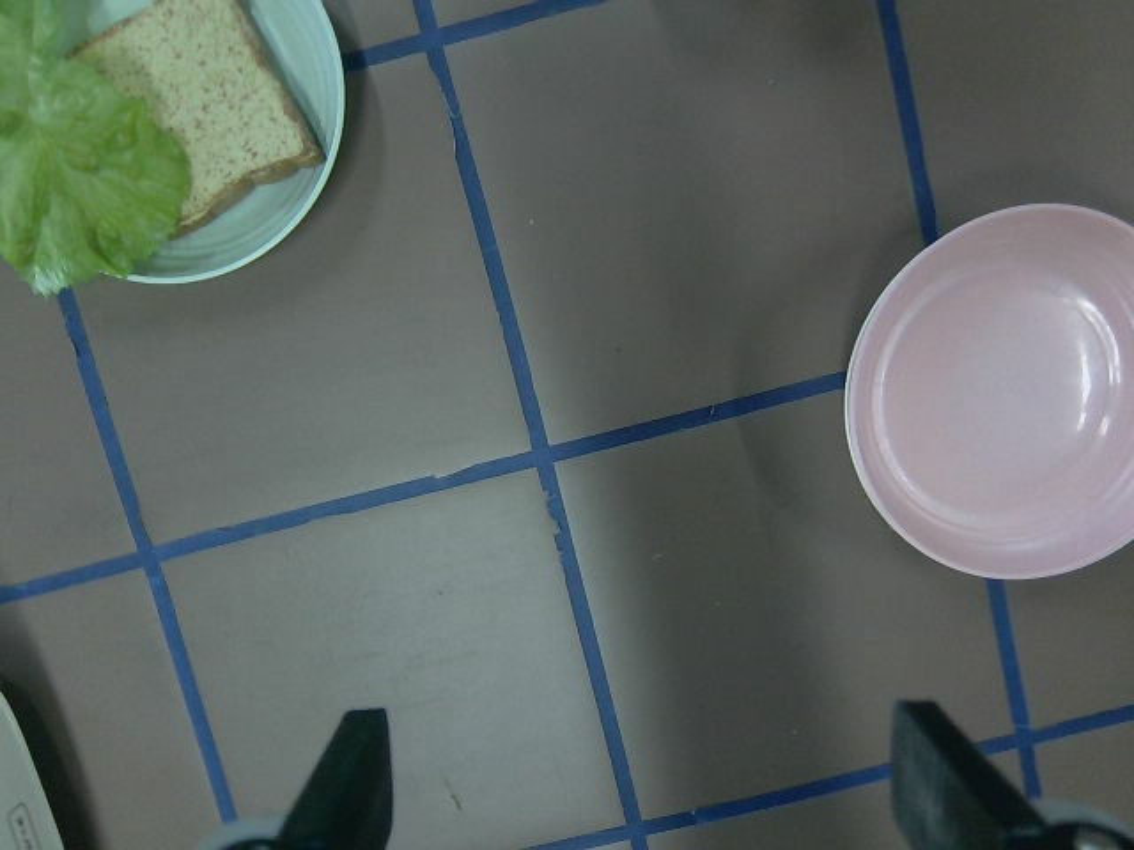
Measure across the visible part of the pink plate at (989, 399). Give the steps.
Real size ≈ 20.7 cm
Edges: (989, 215), (989, 576)
Size in pixels = 576 - 215 = 361 px
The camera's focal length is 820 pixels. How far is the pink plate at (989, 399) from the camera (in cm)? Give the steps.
Distance = focal length · real size / size in pixels = 820 · 20.7 / 361 = 47.0 cm
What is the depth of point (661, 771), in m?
0.507
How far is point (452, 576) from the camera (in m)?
0.490
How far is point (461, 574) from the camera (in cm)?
49.0
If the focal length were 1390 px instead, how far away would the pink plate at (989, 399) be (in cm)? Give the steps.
Distance = focal length · real size / size in pixels = 1390 · 20.7 / 361 = 79.7 cm
